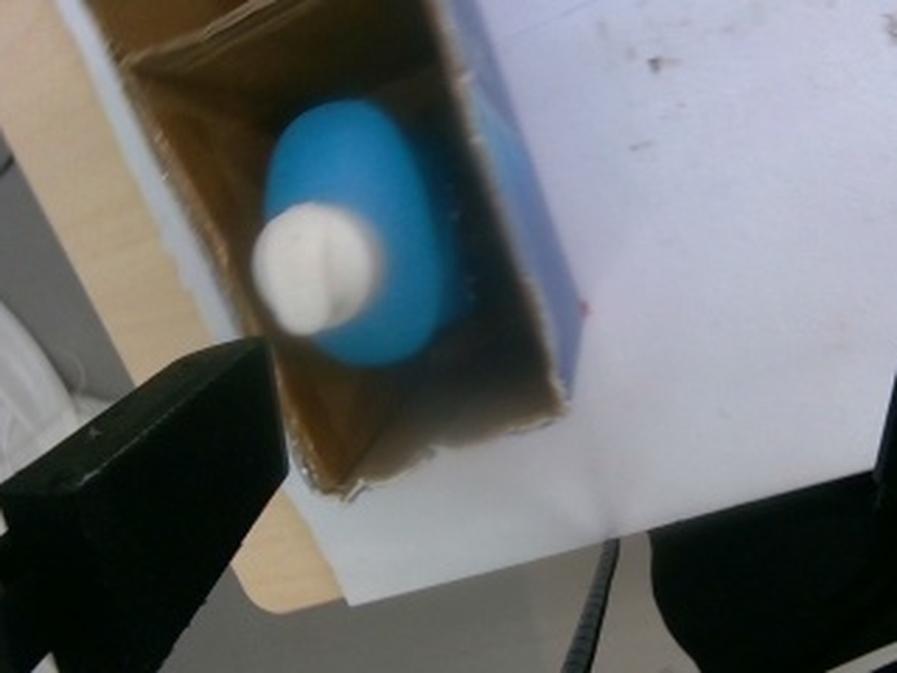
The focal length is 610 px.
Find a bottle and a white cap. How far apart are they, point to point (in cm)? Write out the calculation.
Bottle: pixel (360, 287), depth ≈ 15.9 cm
White cap: pixel (318, 259), depth ≈ 15.1 cm
Difference across the image ≈ 1.0 cm
Depth difference = 15.9 − 15.1 = 0.8 cm
Straight-line distance = √(difference across the image² + depth difference²) = √(1.0² + 0.8²) = 1.3 cm
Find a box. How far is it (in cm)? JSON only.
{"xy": [228, 63], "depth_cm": 20.0}
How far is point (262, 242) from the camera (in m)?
0.153
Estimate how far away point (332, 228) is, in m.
0.155
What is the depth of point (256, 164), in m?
0.235
